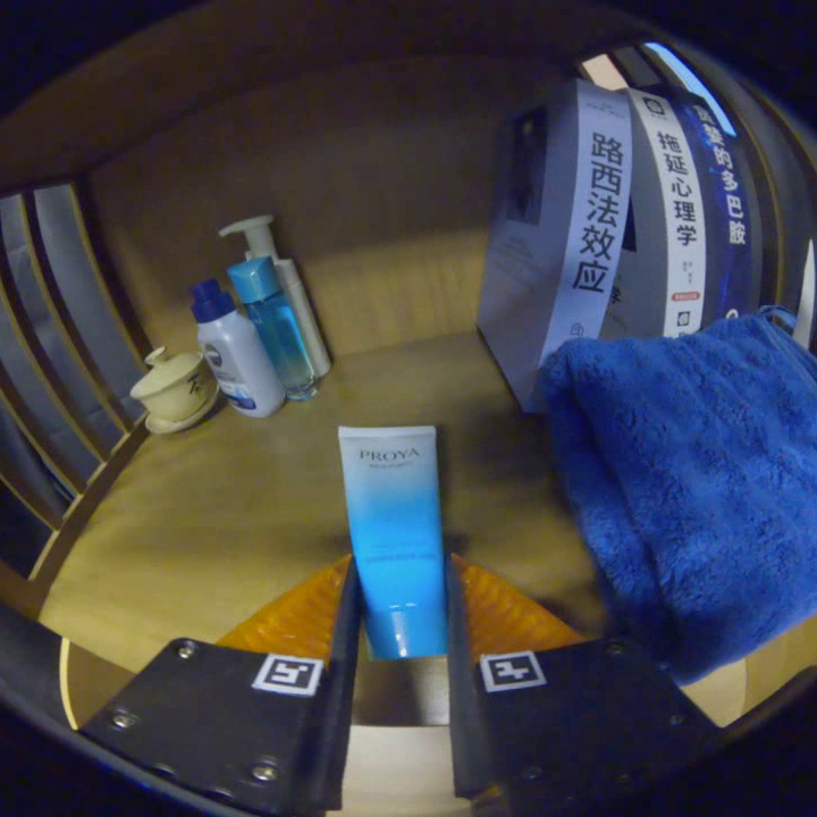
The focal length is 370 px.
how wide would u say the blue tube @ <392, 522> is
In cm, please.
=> around 3.1 cm
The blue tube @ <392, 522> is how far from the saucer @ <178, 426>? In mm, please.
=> around 275 mm
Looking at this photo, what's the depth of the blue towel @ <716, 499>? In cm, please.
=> around 8.3 cm
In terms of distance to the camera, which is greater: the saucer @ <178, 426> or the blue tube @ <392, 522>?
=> the saucer
